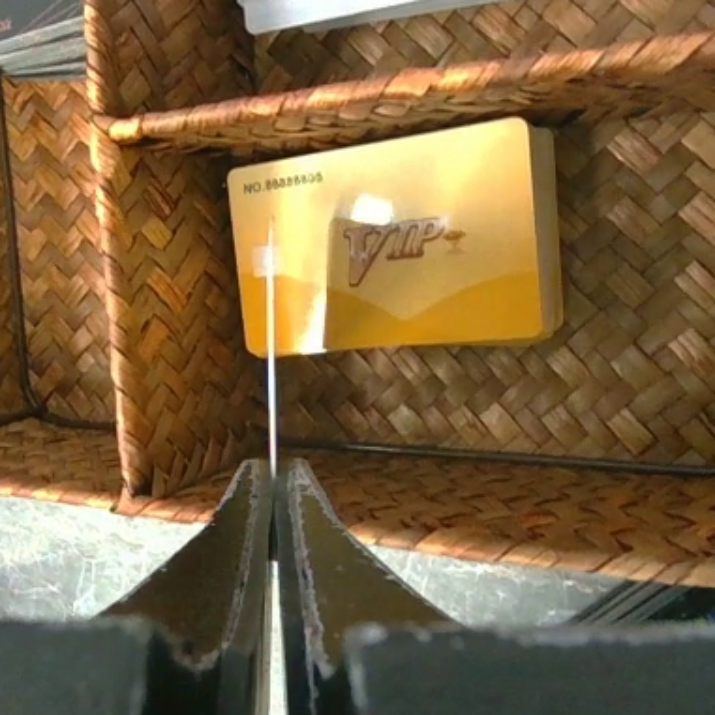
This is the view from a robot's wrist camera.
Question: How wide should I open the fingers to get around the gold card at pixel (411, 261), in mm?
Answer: 53 millimetres.

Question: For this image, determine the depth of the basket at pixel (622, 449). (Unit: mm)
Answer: 224 millimetres.

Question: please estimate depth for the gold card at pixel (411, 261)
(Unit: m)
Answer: 0.215 metres.

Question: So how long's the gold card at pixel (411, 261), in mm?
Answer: 88 millimetres.

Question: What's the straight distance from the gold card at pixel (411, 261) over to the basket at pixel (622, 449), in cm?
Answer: 7.9 centimetres.

